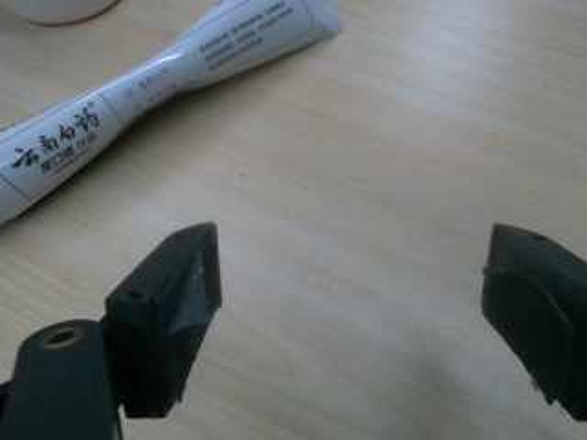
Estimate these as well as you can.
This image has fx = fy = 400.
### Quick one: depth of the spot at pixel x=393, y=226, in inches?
It's 6.0 in away.

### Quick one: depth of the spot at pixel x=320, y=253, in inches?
It's 5.9 in away.

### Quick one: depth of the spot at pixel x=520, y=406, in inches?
It's 4.6 in away.

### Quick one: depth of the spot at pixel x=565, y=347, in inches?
It's 2.6 in away.

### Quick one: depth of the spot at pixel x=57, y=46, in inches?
It's 8.8 in away.

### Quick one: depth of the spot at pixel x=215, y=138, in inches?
It's 7.2 in away.

